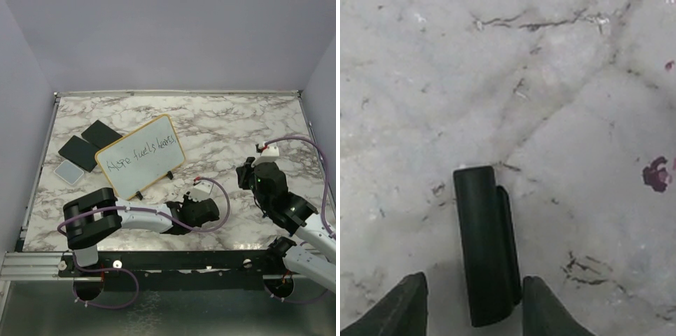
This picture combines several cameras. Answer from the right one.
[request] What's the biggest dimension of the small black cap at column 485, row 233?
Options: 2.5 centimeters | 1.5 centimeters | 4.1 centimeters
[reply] 4.1 centimeters
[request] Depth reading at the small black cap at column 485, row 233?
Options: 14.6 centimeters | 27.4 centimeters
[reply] 14.6 centimeters
